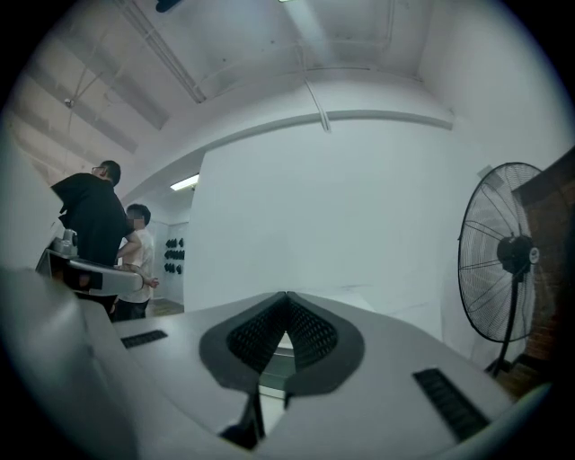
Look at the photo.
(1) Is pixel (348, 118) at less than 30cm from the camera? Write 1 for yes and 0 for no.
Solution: 0
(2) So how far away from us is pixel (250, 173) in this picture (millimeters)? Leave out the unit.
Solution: 808
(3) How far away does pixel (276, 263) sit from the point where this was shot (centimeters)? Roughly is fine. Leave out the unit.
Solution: 64
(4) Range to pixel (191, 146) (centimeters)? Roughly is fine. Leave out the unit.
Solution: 100
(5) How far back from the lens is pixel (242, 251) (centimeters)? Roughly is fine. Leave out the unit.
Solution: 69
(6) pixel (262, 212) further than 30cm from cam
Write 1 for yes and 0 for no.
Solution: 1
